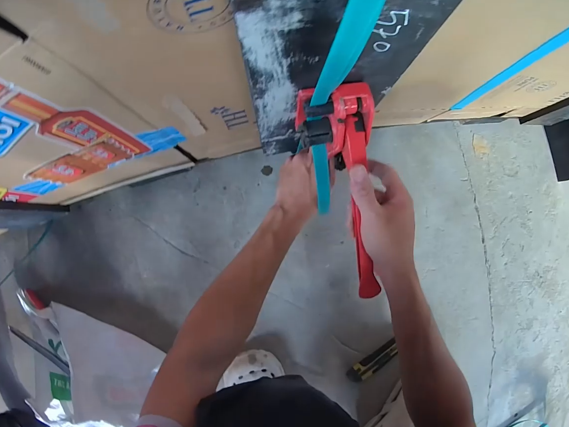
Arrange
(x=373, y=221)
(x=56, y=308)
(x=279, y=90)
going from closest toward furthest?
1. (x=279, y=90)
2. (x=373, y=221)
3. (x=56, y=308)

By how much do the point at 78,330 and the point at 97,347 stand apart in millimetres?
54

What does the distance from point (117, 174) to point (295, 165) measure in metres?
0.313

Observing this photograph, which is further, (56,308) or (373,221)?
(56,308)

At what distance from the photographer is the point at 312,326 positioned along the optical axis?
541 mm

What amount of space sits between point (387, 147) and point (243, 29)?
18.29 inches

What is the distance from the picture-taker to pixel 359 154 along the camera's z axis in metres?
0.305

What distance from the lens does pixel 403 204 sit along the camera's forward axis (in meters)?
0.313

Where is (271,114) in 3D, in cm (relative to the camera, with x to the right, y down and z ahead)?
(-1.3, -11.0, 32.5)

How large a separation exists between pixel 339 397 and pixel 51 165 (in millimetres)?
645

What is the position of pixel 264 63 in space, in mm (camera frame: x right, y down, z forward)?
(-14, -116, 213)

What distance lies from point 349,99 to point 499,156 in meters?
0.542

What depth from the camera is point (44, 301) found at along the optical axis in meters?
0.522

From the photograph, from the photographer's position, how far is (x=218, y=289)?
34.6 cm

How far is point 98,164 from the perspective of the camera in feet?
1.192

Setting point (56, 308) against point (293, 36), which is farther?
point (56, 308)

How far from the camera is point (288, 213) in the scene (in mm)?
416

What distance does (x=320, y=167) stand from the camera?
0.349 m

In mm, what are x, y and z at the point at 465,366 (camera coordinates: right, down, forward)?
(429, 341, 544)

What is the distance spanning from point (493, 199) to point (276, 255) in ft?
1.723

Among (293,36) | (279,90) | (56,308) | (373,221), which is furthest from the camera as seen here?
(56,308)

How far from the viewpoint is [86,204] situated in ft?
1.829
